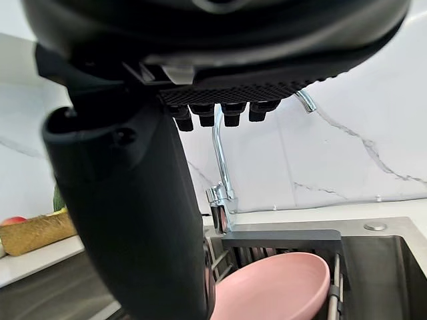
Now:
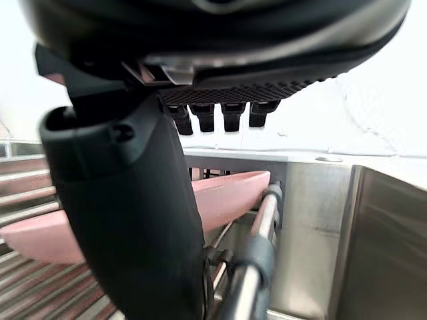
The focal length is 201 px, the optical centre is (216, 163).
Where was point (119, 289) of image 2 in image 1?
on the gripper
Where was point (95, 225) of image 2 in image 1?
on the gripper
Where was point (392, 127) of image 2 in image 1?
out of view
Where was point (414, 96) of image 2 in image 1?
out of view
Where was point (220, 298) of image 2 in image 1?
out of view
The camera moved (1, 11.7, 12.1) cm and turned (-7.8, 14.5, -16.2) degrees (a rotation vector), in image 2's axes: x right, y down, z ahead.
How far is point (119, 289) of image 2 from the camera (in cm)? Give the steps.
Match in image 1: it moves with the camera, so can't triangulate
Depth by eye ≈ 6.0 cm
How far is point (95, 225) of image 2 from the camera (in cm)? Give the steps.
Match in image 1: it moves with the camera, so can't triangulate
Depth by eye ≈ 5.2 cm
